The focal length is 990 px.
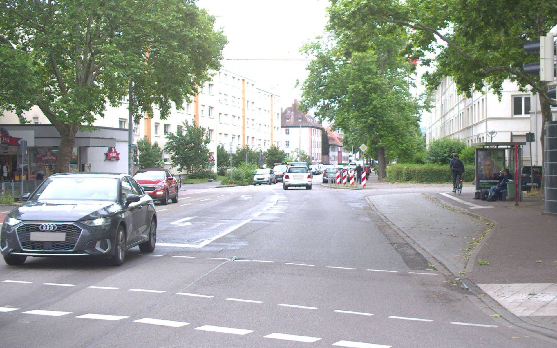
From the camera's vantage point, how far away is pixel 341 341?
929 cm

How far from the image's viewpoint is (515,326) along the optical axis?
34.9ft

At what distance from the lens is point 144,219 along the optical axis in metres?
16.2

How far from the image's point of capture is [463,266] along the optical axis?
662 inches

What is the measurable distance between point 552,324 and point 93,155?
58.0m

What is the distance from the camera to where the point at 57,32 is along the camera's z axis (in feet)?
173

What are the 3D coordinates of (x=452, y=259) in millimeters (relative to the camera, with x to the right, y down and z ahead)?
(3231, 1615, 18246)

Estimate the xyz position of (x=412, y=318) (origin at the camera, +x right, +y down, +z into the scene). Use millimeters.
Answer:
(1514, 1631, 11038)

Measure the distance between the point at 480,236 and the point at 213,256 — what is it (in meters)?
9.70

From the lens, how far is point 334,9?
4044 cm

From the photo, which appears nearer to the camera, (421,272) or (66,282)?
(66,282)

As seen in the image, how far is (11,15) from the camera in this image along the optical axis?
197 feet

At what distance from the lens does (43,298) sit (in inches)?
468

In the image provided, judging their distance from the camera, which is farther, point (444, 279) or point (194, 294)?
point (444, 279)

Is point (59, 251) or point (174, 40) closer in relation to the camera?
point (59, 251)

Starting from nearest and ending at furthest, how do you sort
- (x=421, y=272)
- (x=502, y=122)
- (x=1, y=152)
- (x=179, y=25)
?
(x=1, y=152) → (x=421, y=272) → (x=179, y=25) → (x=502, y=122)

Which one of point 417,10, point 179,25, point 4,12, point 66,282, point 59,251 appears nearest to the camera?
point 66,282

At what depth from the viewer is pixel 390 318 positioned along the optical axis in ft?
35.8

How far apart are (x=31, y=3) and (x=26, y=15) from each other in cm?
383

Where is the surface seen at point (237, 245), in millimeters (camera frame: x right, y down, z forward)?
(-822, 1554, 20769)

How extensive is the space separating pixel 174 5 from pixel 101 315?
44.0 metres

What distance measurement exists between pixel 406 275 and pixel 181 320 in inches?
239

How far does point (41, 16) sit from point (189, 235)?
142ft
